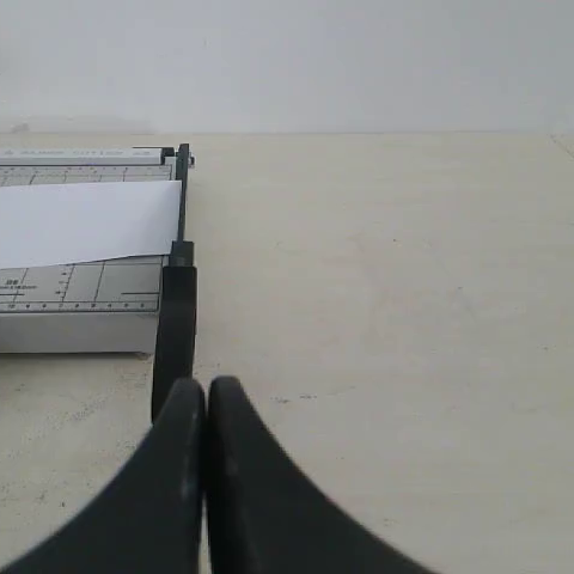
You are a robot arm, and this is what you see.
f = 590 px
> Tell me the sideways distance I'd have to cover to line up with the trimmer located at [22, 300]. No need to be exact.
11cm to the left
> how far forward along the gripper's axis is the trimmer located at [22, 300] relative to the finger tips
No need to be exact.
23cm
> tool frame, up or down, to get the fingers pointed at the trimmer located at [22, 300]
down
